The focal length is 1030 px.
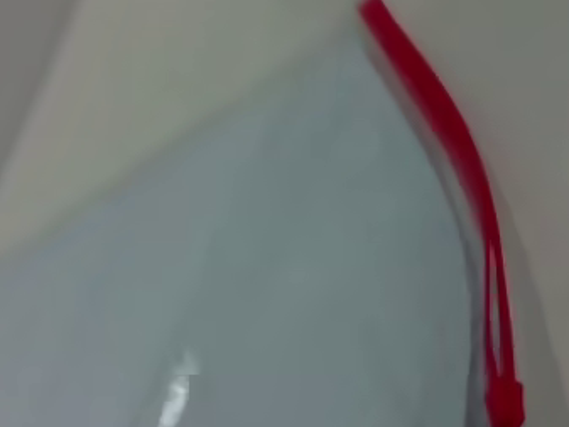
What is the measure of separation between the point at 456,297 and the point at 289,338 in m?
0.05

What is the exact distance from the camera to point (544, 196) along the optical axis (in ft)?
1.01

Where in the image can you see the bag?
(216, 394)

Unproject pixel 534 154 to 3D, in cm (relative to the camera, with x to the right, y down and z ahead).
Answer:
(7.5, -1.8, 31.8)

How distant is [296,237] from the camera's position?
0.34 m

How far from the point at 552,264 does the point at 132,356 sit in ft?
0.46

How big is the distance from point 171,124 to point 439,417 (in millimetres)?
174

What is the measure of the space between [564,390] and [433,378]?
36mm

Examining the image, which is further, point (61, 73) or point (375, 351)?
point (61, 73)

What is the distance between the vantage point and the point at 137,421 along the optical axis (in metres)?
0.33

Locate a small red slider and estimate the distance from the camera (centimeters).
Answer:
[502,410], 27.6 centimeters

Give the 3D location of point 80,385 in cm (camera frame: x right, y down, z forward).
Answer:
(-7.0, 6.0, 35.0)

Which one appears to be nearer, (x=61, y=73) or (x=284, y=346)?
(x=284, y=346)

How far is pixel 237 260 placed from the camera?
34.8 cm

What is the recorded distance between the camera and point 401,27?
1.229 feet

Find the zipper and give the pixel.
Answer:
[470,191]

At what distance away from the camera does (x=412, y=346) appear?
299mm

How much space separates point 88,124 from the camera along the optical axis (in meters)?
0.43

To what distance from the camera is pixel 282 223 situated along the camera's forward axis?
34.8 centimetres
